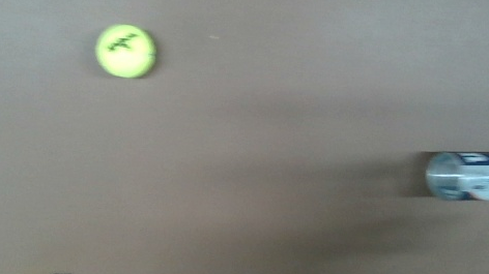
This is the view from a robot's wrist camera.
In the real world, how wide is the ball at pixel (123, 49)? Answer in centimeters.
7.5
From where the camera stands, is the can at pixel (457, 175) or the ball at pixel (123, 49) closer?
ball
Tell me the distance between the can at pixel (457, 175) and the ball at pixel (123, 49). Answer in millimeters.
506
